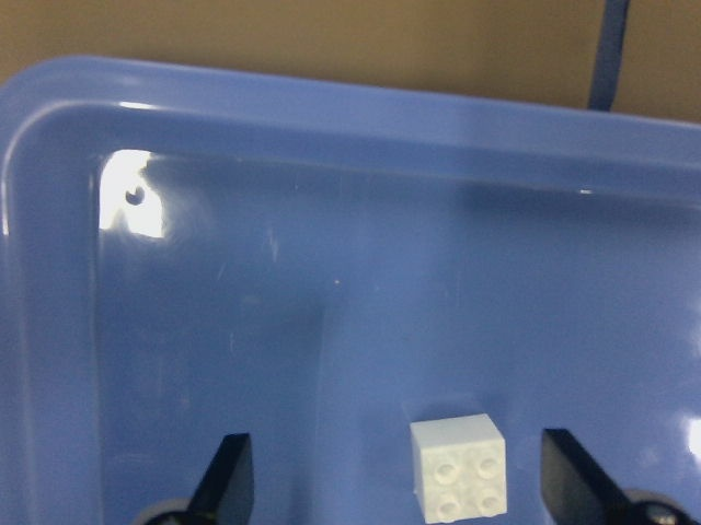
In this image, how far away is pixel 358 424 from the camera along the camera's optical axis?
0.662 ft

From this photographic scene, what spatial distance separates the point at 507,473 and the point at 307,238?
0.129m

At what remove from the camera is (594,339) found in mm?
203

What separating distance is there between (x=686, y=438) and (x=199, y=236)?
0.218 m

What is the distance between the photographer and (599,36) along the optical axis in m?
0.178

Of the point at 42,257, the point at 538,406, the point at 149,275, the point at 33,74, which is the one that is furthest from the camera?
the point at 538,406

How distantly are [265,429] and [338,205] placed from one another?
9.2 cm

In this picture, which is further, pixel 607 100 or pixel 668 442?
pixel 668 442

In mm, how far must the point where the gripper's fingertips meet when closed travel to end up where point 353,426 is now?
44

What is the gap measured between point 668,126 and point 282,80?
0.117 metres

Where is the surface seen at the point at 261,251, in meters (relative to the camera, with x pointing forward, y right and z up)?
(0.184, -0.033, 0.005)

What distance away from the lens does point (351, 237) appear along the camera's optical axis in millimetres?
185

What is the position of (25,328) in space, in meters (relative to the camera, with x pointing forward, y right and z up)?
(0.157, -0.101, -0.020)

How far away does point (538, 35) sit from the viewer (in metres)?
0.177

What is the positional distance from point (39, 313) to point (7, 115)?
6.1cm

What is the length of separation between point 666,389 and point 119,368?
0.219 meters

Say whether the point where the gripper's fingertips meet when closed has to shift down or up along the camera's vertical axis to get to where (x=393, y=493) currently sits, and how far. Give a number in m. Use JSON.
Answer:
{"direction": "down", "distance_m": 0.037}

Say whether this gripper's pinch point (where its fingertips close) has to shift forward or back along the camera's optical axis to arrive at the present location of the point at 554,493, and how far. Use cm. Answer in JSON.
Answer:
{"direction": "back", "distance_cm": 2.4}

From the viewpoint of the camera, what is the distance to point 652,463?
21.8cm

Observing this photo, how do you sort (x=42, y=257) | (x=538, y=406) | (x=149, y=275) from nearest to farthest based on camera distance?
(x=42, y=257)
(x=149, y=275)
(x=538, y=406)

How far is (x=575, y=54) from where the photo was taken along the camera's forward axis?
17.9 cm

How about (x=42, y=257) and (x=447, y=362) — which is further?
(x=447, y=362)

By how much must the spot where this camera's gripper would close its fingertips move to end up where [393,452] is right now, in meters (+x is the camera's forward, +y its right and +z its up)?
(0.045, 0.004, -0.019)

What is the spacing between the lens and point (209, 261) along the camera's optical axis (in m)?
0.183

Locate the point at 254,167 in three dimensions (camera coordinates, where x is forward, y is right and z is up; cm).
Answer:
(17.7, -3.4, 3.4)

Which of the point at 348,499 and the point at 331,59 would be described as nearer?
the point at 331,59

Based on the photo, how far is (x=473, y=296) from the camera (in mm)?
194
